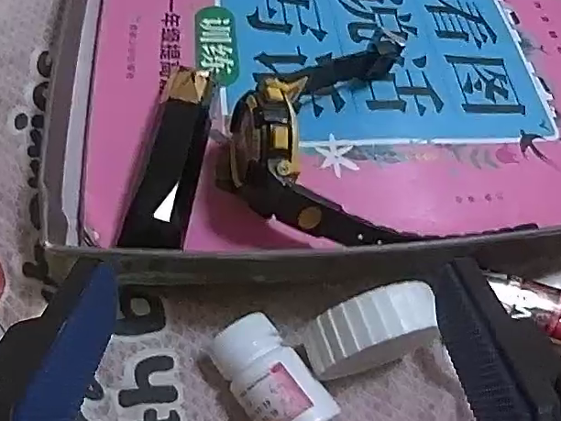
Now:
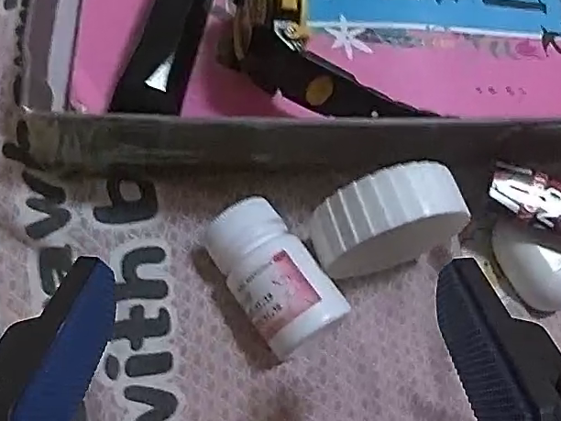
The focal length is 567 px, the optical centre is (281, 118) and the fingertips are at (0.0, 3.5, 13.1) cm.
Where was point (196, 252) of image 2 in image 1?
[201, 360]
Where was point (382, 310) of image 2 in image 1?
[371, 406]
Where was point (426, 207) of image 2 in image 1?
[406, 325]
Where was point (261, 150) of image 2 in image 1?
[258, 273]
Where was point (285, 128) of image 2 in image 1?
[279, 258]
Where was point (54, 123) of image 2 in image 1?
[71, 255]
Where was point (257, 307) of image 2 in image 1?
[257, 411]
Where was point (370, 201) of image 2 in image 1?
[356, 320]
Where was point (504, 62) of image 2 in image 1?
[484, 170]
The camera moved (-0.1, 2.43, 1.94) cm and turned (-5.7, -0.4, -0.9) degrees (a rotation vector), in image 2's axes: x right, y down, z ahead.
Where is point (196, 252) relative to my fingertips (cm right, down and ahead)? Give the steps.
Same point in image 1: (201, 360)
Lens distortion: too large to triangulate
Depth ≈ 17.8 cm
Right of the camera = (x - centre x) · depth / focal length = (196 - 281) · 17.8 / 567 = -2.7 cm
Down from the camera = (y - centre y) · depth / focal length = (252 - 118) · 17.8 / 567 = 4.2 cm
From the fingertips = (right, down, depth) - fingertips = (-2.7, 4.2, 17.8) - (0.0, 3.5, 13.1) = (-2.7, 0.7, 4.7) cm
Would the fingertips close on that exact spot? no
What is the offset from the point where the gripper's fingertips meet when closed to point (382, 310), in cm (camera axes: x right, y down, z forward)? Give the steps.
Same point in image 1: (371, 406)
Lens distortion: too large to triangulate
Depth ≈ 18.3 cm
Right of the camera ≈ 3.4 cm
Down from the camera ≈ 6.5 cm
From the fingertips = (right, down, depth) - fingertips = (3.4, 6.5, 18.3) - (0.0, 3.5, 13.1) = (3.4, 3.0, 5.2) cm
Would the fingertips close on that exact spot? no
